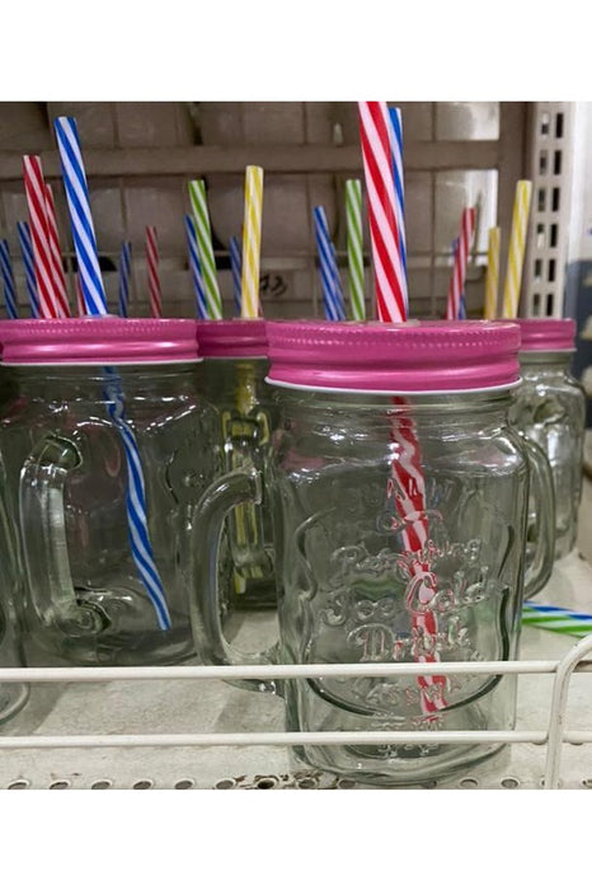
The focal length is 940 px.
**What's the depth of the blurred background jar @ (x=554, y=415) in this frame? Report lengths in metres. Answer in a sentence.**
From where the picture was taken, the blurred background jar @ (x=554, y=415) is about 0.478 m away.

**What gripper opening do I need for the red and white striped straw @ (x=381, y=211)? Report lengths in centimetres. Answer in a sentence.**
The true width of the red and white striped straw @ (x=381, y=211) is 0.8 cm.

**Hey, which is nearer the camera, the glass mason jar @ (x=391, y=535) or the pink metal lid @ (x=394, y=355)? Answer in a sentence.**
Of the glass mason jar @ (x=391, y=535) and the pink metal lid @ (x=394, y=355), the camera is closer to the pink metal lid.

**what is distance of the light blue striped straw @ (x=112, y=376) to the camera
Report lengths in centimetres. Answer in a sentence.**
Seen from the camera, the light blue striped straw @ (x=112, y=376) lies at a depth of 34.2 cm.

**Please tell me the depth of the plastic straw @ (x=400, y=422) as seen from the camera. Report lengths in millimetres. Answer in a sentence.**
The camera sees the plastic straw @ (x=400, y=422) at a depth of 286 mm.

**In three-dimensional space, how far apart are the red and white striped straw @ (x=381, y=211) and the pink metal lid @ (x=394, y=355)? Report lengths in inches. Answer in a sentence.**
The estimated distance from the pink metal lid @ (x=394, y=355) to the red and white striped straw @ (x=381, y=211) is 2.0 in.

